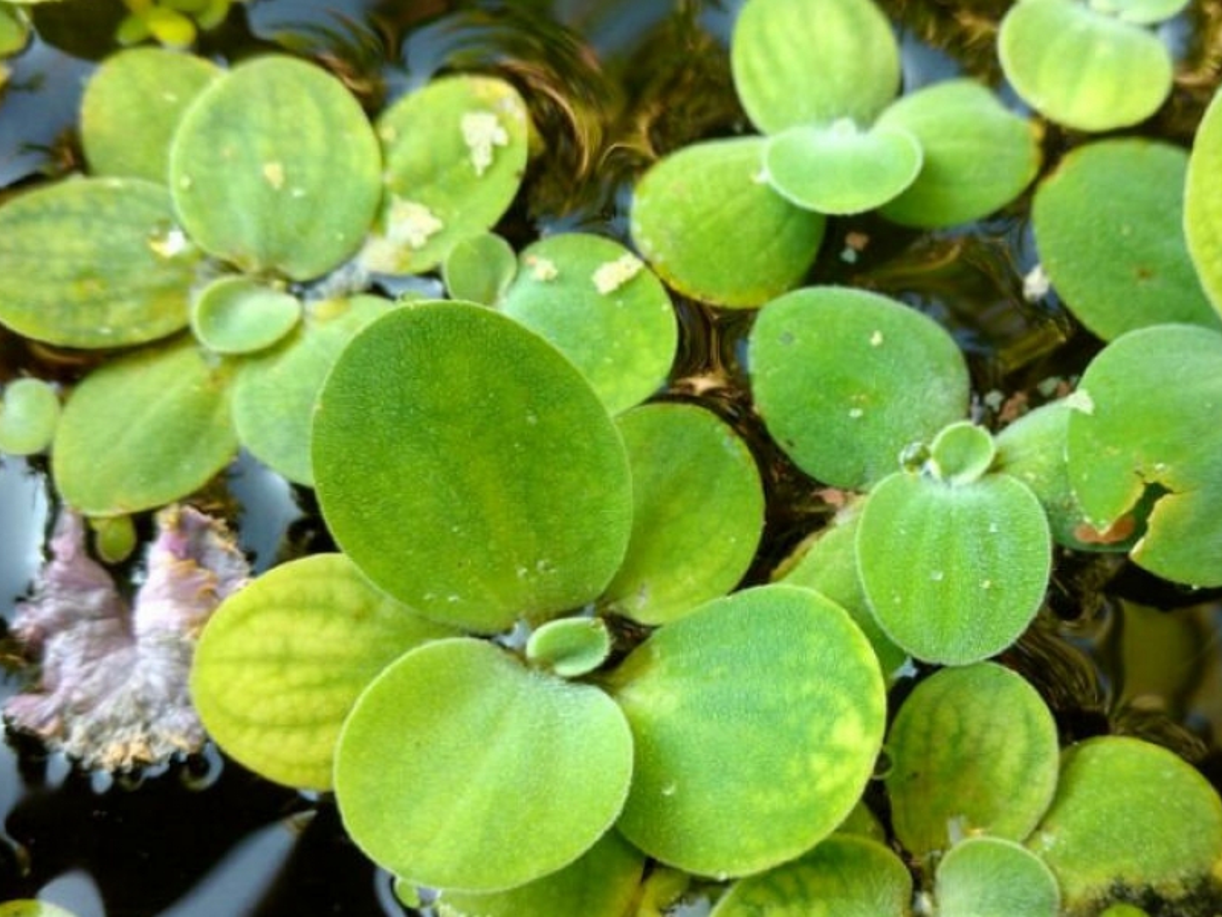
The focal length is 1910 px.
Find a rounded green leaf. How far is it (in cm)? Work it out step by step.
Position in the image: (471, 468)
Edges: (353, 340), (591, 596)
Span in the image = sqrt((591 - 353)^2 + (596 - 340)^2) = 350 px
Physical span: about 2.9 cm
Depth = focal length * physical span / span in the image = 1910 * 2.9 / 350 = 15.8 cm
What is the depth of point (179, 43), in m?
0.191
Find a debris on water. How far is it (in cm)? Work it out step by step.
Position in the image: (122, 642)
Edges: (67, 754), (191, 508)
Span in the image = sqrt((191 - 67)^2 + (754 - 508)^2) = 275 px
Physical span: about 2.5 cm
Depth = focal length * physical span / span in the image = 1910 * 2.5 / 275 = 17.4 cm
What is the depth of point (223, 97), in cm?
18.2
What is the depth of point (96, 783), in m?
0.171
